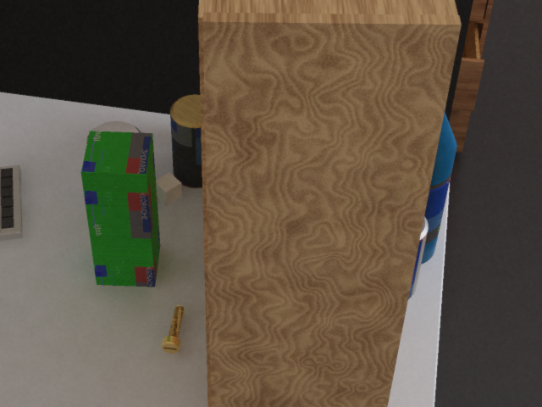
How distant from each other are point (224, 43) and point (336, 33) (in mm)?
83

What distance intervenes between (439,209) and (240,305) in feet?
1.366

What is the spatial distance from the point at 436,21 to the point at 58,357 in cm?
71.0

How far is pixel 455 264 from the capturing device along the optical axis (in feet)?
8.036

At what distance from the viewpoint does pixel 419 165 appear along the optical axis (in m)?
0.897

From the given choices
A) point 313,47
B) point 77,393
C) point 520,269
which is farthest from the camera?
point 520,269

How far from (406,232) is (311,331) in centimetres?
16.4

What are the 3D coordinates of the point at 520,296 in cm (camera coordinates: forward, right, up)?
(239.0, 55.4, -20.6)

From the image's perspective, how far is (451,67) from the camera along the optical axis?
2.694 feet

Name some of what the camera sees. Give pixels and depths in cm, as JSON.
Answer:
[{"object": "block", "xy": [168, 188], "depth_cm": 146.5}, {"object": "bolt", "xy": [172, 338], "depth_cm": 129.7}]

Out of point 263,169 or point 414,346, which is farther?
point 414,346

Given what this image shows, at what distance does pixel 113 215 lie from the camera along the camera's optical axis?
1285 mm

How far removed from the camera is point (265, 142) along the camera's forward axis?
2.869ft

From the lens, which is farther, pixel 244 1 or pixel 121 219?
pixel 121 219

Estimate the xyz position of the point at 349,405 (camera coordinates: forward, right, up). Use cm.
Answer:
(115.6, 8.4, -21.7)

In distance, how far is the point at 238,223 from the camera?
3.096 feet

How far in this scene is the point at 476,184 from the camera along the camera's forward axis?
8.625 ft

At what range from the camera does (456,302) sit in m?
2.373
